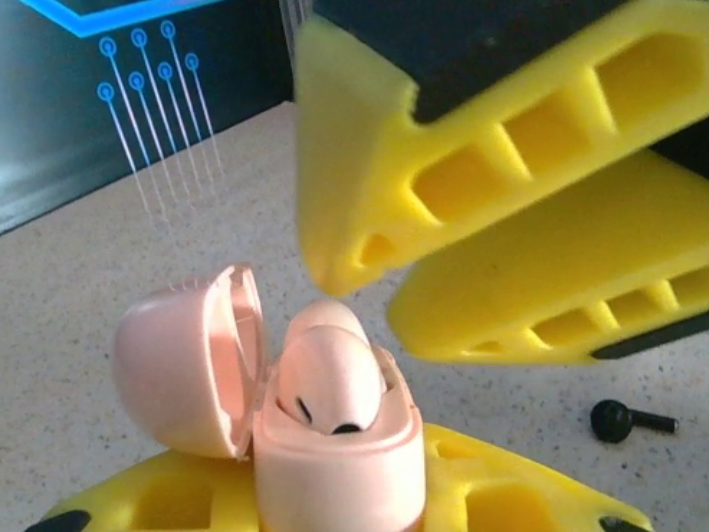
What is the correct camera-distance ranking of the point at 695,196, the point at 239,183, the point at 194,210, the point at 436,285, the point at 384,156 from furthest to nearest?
the point at 239,183
the point at 194,210
the point at 436,285
the point at 695,196
the point at 384,156

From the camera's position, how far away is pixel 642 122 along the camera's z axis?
61 millimetres

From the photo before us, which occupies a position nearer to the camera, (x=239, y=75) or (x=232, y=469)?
(x=232, y=469)

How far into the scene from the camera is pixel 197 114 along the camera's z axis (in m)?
0.632

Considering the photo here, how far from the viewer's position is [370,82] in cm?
6.2

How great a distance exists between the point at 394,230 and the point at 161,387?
0.111 feet

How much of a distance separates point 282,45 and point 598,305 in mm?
695

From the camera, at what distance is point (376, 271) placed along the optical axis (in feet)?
0.261

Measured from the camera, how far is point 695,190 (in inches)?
3.47

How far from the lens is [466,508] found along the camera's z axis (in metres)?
0.068

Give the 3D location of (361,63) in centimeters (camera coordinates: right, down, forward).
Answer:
(0.1, -2.3, 6.4)

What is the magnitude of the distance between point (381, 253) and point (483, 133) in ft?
0.077

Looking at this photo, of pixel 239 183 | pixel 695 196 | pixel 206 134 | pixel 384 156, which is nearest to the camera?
pixel 384 156

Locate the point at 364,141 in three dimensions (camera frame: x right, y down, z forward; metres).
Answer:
(0.001, -0.014, 0.064)

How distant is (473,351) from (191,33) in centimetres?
60.4

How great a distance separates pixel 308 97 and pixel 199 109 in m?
0.602

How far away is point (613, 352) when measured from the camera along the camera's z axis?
0.107 meters

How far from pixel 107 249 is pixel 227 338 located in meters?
0.407

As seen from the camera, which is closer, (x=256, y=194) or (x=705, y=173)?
(x=705, y=173)

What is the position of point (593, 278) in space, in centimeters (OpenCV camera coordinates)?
(3.8, 0.2, 9.0)

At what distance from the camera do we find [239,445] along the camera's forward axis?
0.065 metres

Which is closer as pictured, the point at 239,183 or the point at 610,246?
the point at 610,246

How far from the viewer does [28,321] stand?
1.188ft
